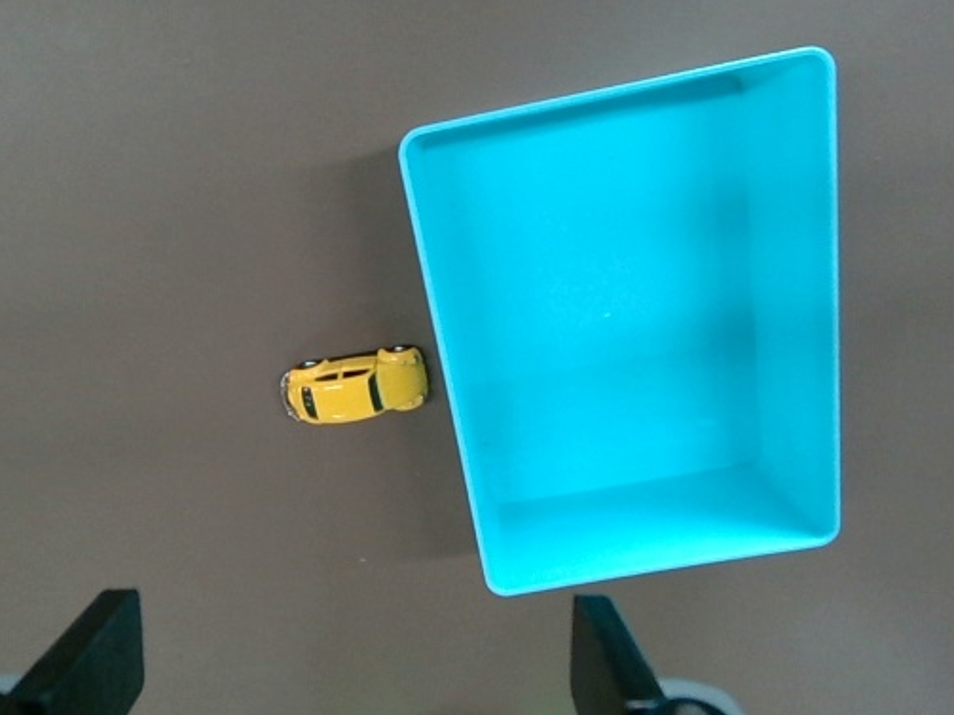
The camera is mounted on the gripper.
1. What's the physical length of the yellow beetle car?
roughly 0.109 meters
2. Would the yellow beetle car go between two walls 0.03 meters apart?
nope
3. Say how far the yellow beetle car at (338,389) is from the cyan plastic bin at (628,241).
roughly 0.233 meters
